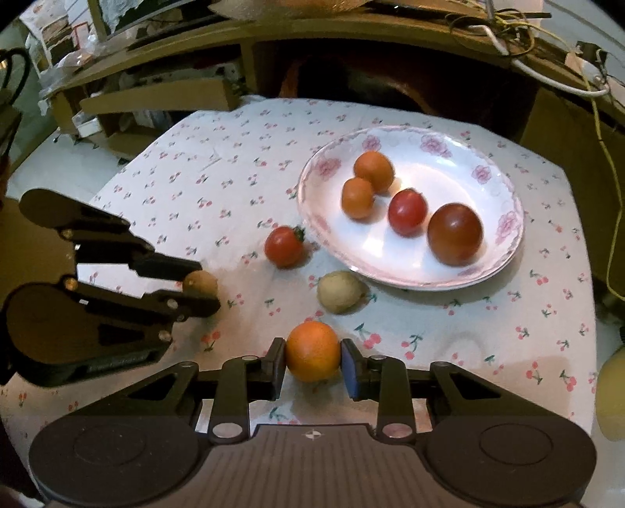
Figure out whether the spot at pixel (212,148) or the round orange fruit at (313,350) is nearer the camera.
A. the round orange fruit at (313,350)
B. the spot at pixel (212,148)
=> A
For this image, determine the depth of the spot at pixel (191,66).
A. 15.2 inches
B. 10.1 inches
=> A
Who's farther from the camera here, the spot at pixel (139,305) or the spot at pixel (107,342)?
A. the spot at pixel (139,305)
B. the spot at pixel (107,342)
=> A
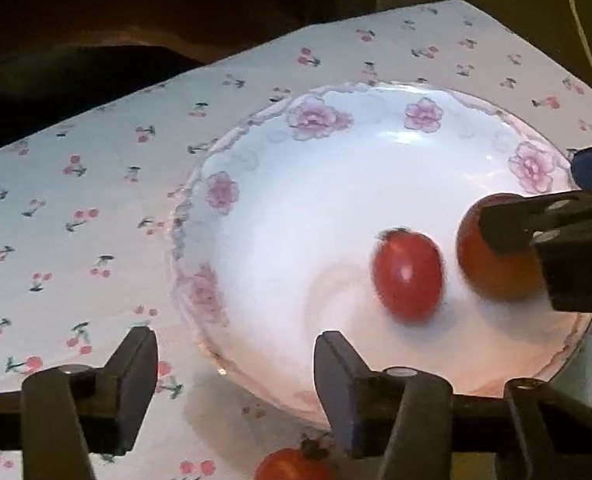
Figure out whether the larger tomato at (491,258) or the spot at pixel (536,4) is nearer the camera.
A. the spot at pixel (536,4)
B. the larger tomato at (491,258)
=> B
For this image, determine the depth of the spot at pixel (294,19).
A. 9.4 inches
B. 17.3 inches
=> B
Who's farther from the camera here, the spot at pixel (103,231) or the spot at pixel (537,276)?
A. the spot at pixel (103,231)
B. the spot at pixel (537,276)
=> A
